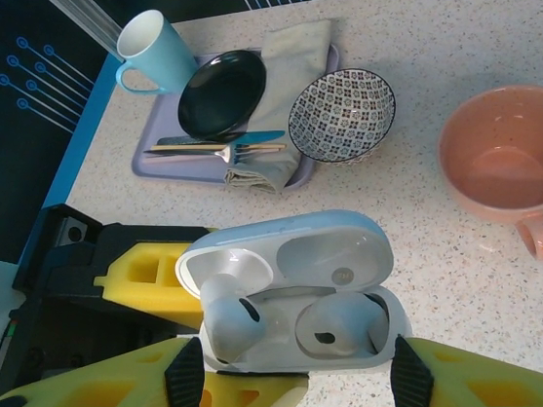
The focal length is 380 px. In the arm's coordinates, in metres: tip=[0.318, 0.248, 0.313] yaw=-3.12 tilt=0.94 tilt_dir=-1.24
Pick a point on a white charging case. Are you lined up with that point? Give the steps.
White charging case: at (298, 270)
Going straight down, the gripper lands at: (319, 360)
Gap right in the image ≈ -0.001 m
Gap up in the image ≈ 0.023 m
Image right, in the arm's axes = (cos(yaw), sin(yaw)) = (cos(-3.12), sin(-3.12)) = (-1.000, -0.022)
Image up, in the arm's axes = (-sin(yaw), cos(yaw)) = (0.022, -1.000)
Move = gap right × image right + gap up × image up = -0.001 × (-1.000, -0.022) + 0.023 × (0.022, -1.000) = (0.002, -0.023) m
Target = tip + move = (0.318, 0.248) + (0.002, -0.023) = (0.320, 0.225) m
Distance to move = √(0.002² + (-0.023)²) = 0.023 m
Lined up (within 0.02 m)? 0.023 ≥ 0.02, so no
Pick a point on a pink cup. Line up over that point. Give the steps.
Pink cup: at (513, 157)
Going straight down, the gripper lands at: (319, 360)
Gap right in the image ≈ 0.113 m
Gap up in the image ≈ 0.197 m
Image right, in the arm's axes = (cos(yaw), sin(yaw)) = (cos(-3.12), sin(-3.12)) = (-1.000, -0.022)
Image up, in the arm's axes = (-sin(yaw), cos(yaw)) = (0.022, -1.000)
Move = gap right × image right + gap up × image up = 0.113 × (-1.000, -0.022) + 0.197 × (0.022, -1.000) = (-0.109, -0.199) m
Target = tip + move = (0.318, 0.248) + (-0.109, -0.199) = (0.209, 0.049) m
Distance to move = √((-0.109)² + (-0.199)²) = 0.227 m
Lined up to begin with (within 0.02 m)? 0.227 ≥ 0.02, so no
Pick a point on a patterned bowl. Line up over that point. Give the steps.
Patterned bowl: at (342, 114)
Going straight down, the gripper lands at: (319, 360)
Gap right in the image ≈ -0.051 m, ignoring height (the point only appears right of the landing spot because of the viewpoint)
Gap up in the image ≈ 0.291 m
Image right, in the arm's axes = (cos(yaw), sin(yaw)) = (cos(-3.12), sin(-3.12)) = (-1.000, -0.022)
Image up, in the arm's axes = (-sin(yaw), cos(yaw)) = (0.022, -1.000)
Move = gap right × image right + gap up × image up = -0.051 × (-1.000, -0.022) + 0.291 × (0.022, -1.000) = (0.057, -0.290) m
Target = tip + move = (0.318, 0.248) + (0.057, -0.290) = (0.375, -0.042) m
Distance to move = √(0.057² + (-0.290)²) = 0.296 m
Lined up to begin with (within 0.02 m)? 0.296 ≥ 0.02, so no
